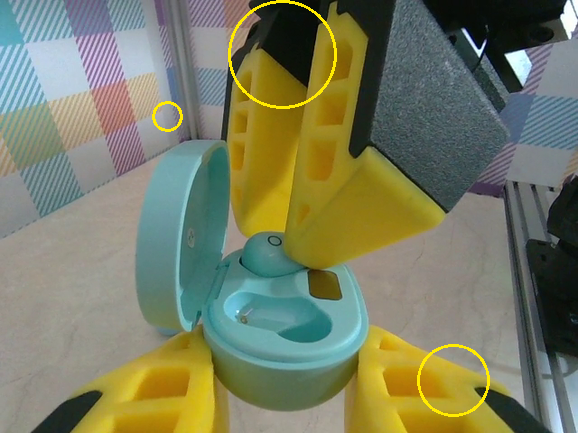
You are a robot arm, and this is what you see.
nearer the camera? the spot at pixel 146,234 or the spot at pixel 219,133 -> The spot at pixel 146,234.
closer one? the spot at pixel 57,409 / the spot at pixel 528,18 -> The spot at pixel 57,409.
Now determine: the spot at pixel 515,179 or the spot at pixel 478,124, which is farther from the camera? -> The spot at pixel 515,179.
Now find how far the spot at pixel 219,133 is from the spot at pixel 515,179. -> Approx. 68 centimeters.
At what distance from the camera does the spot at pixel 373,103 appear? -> Approx. 7 centimeters.
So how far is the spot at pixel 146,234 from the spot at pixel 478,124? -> Approx. 8 centimeters.
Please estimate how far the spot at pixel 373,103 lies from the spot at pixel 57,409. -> Approx. 8 centimeters.
